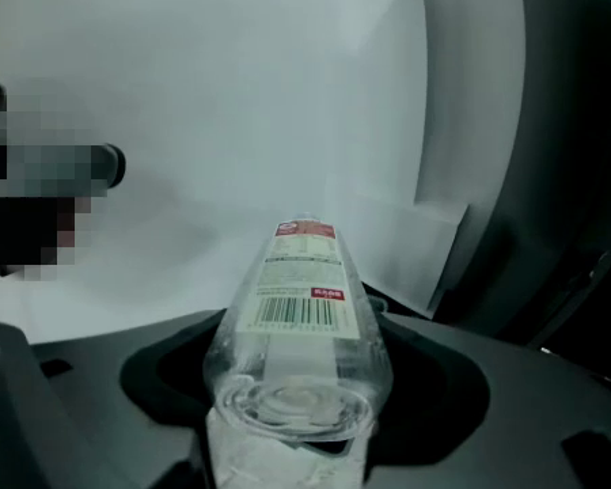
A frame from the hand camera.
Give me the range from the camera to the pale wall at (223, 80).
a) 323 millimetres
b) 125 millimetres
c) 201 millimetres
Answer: c
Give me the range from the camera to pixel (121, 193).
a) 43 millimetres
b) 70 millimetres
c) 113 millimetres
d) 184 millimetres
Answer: d
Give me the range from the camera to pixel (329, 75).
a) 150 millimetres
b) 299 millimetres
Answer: b
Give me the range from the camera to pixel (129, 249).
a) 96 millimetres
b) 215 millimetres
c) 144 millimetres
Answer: b
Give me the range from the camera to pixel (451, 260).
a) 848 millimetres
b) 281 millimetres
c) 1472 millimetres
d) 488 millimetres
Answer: d
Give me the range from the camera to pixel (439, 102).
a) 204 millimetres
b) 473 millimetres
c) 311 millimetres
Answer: c
